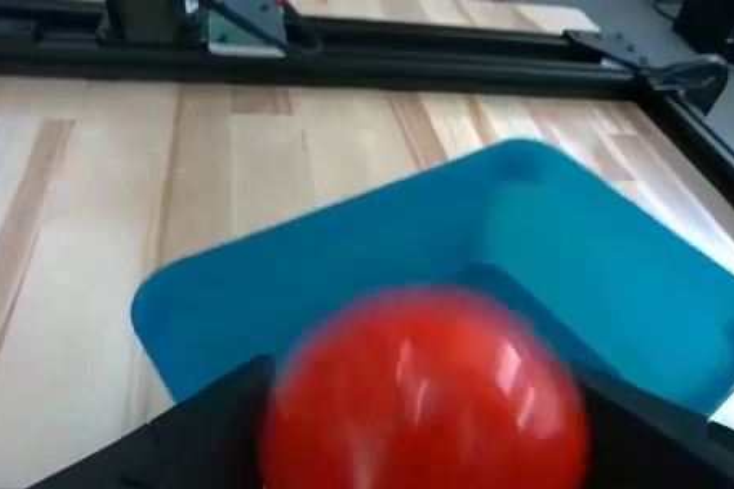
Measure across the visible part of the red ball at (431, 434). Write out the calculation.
Physical size ≈ 5.1 cm
Endpoints: (265, 434), (586, 434)
Size in pixels = 586 - 265 = 321 px
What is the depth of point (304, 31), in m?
0.365
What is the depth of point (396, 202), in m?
0.200
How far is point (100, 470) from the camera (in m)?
0.061
